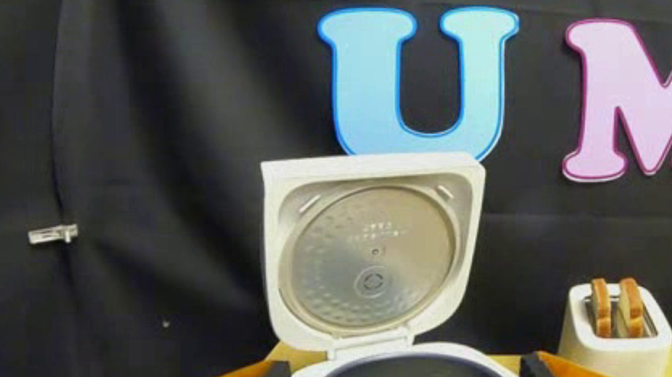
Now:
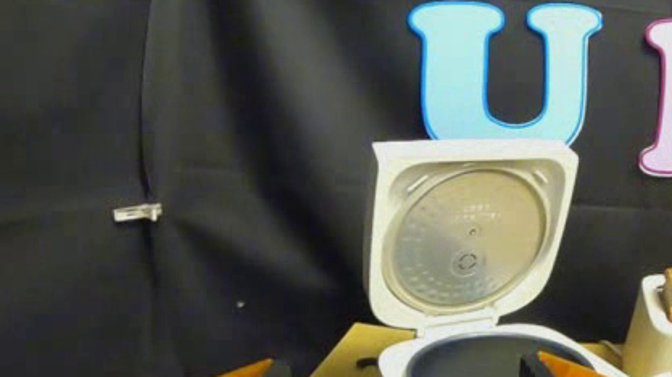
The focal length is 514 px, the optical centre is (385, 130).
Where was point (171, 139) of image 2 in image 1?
[84, 158]
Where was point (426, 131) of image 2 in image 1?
[337, 143]
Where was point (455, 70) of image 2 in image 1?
[366, 79]
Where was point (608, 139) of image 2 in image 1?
[528, 146]
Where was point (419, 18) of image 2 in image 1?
[329, 27]
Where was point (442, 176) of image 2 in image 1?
[336, 195]
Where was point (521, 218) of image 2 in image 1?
[428, 234]
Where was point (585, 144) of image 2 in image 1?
[503, 152]
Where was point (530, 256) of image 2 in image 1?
[442, 273]
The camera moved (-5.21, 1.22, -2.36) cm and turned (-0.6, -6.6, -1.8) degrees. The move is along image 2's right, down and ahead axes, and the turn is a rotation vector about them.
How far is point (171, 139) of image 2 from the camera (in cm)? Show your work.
In image 1: (84, 158)
Lens distortion: too large to triangulate
Depth by eye: about 94.0 cm
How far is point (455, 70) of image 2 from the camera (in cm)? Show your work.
In image 1: (366, 79)
Lens distortion: too large to triangulate
Depth by eye: about 88.7 cm
